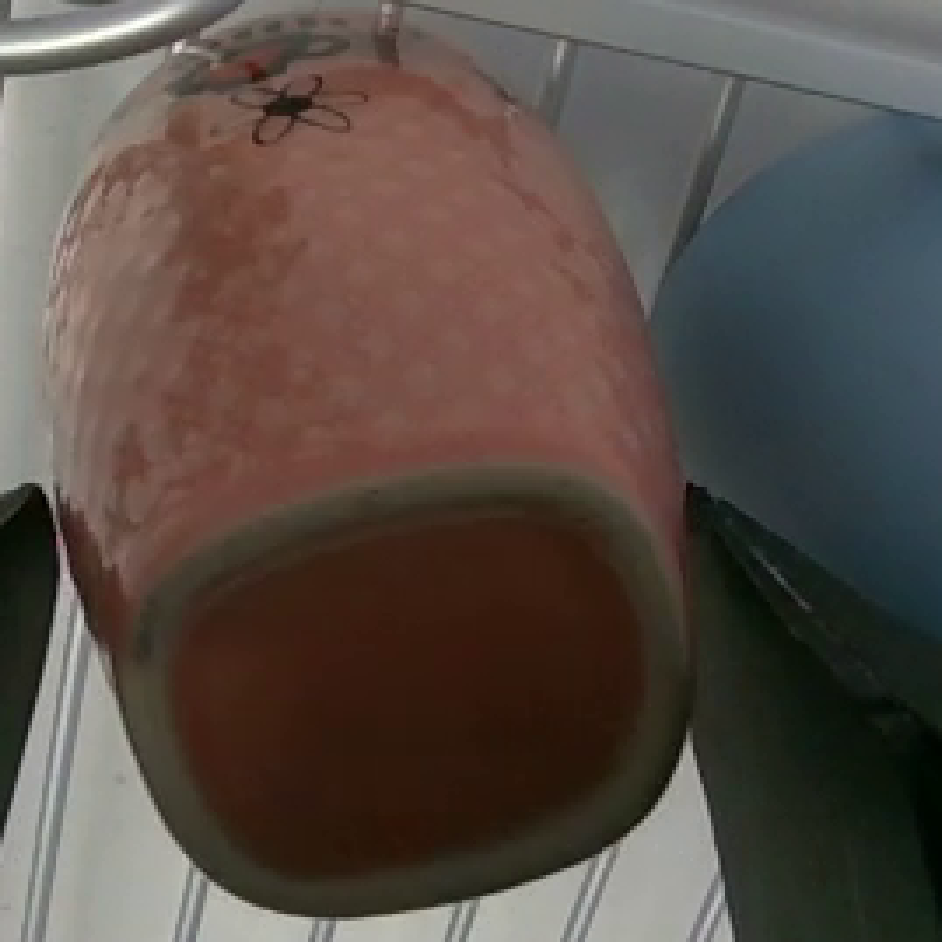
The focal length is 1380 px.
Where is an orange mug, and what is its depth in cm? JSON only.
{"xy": [365, 460], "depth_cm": 10.0}
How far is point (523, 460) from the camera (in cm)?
10.1
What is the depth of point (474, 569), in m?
0.10
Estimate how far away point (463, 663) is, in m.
0.10
